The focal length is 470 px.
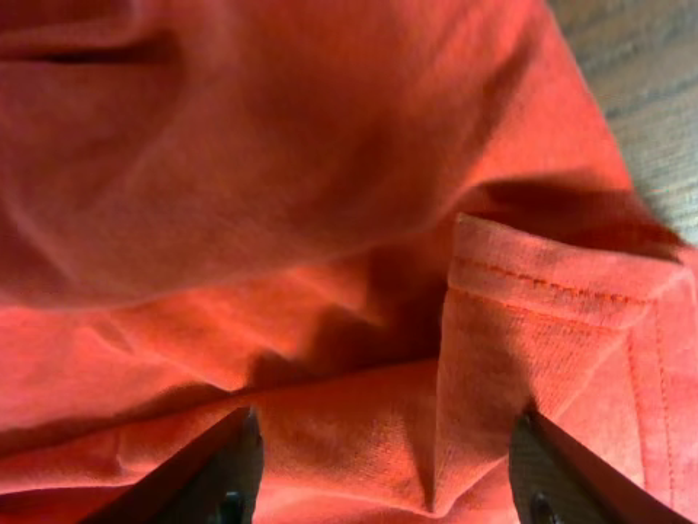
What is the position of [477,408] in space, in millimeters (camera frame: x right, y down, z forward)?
(28, 31, 100)

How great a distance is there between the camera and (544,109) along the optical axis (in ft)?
0.293

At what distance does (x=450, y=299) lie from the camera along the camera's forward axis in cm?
9.9

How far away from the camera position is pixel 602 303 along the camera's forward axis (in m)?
0.091

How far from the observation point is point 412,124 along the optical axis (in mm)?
96

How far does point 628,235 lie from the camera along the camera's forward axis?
0.096 meters

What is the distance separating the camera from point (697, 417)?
10.7cm

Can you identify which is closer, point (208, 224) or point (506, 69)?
point (506, 69)

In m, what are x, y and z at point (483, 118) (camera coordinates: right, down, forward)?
(0.027, -0.028, 0.091)

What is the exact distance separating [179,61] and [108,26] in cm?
1.6

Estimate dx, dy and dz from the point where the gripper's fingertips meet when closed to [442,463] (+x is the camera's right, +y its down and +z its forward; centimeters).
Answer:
(1.4, 1.2, 1.3)

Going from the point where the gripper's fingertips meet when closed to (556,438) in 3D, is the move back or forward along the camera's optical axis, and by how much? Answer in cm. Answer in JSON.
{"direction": "back", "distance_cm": 1.9}

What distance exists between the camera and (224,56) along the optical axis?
95 millimetres

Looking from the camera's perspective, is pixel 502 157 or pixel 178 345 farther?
pixel 178 345

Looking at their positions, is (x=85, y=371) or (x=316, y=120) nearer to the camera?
(x=316, y=120)

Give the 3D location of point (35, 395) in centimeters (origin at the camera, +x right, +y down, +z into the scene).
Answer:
(-11.0, 4.7, 17.4)

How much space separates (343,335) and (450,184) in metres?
0.056

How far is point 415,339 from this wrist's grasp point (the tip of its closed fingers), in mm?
36

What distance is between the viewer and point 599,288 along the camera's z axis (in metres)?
0.090

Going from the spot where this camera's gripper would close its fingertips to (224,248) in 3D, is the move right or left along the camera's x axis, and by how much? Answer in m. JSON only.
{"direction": "left", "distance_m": 0.036}

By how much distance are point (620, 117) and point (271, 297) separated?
9.4cm

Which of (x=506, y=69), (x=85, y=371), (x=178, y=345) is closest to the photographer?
(x=506, y=69)

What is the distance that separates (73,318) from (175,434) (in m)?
0.048

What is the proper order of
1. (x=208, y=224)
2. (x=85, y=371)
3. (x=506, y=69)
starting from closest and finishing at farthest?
1. (x=506, y=69)
2. (x=208, y=224)
3. (x=85, y=371)

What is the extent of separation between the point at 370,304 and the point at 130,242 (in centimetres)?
5.9

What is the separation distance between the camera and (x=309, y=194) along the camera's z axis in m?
0.105

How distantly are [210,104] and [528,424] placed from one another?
0.089m
